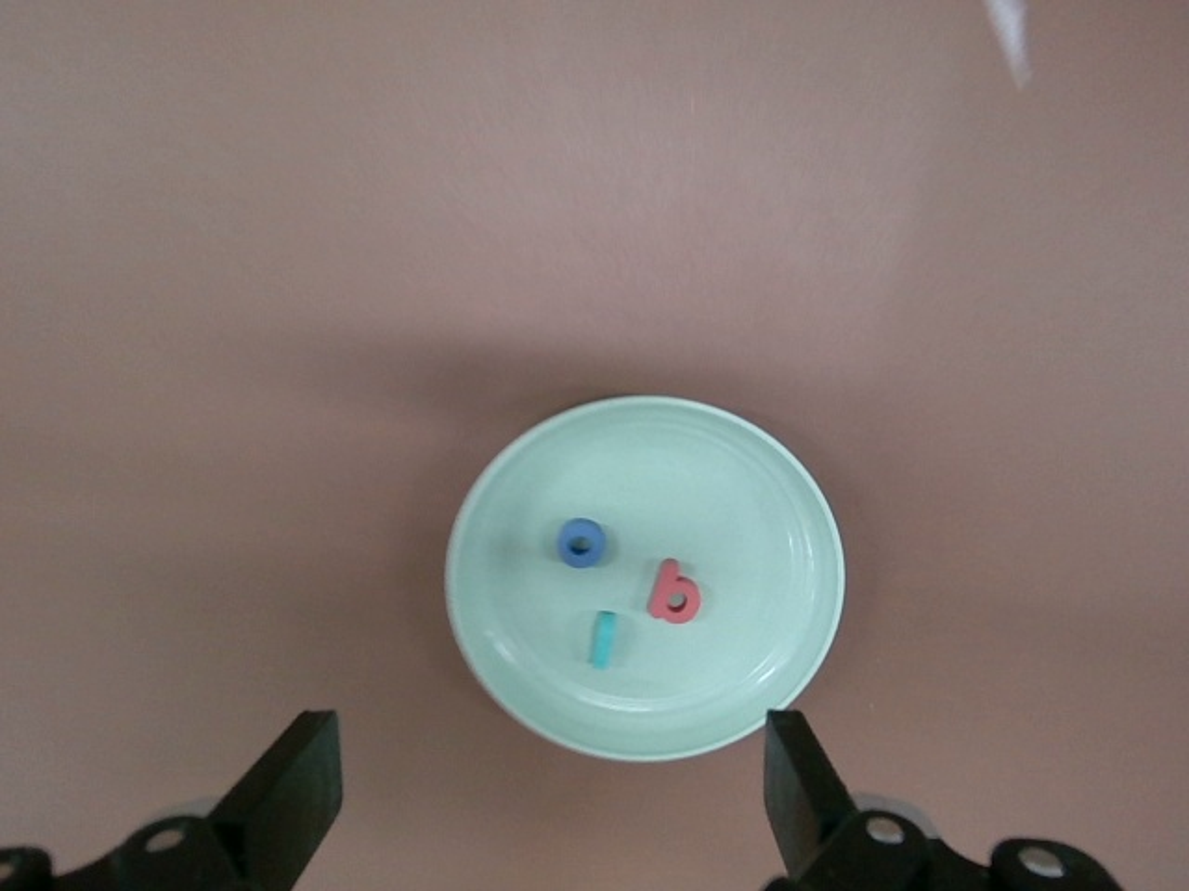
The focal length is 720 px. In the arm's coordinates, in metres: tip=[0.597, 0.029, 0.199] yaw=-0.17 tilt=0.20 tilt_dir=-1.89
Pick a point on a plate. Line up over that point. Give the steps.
Plate: pixel (682, 483)
Spot straight below the gripper: (591, 463)
Offset right in the image ≈ 0.046 m
Offset up in the image ≈ -0.011 m
Image right, in the arm's axes = (cos(yaw), sin(yaw)) = (cos(-0.17), sin(-0.17)) = (0.986, -0.169)
Image up, in the arm's axes = (-sin(yaw), cos(yaw)) = (0.169, 0.986)
Move = offset right × image right + offset up × image up = 0.046 × (0.986, -0.169) + (-0.011) × (0.169, 0.986) = (0.043, -0.019) m
New position = tip + move = (0.597, 0.029) + (0.043, -0.019) = (0.640, 0.010) m
Distance to move = √(0.043² + (-0.019)²) = 0.047 m
Lined up to begin with (within 0.02 m)? 0.047 ≥ 0.02, so no
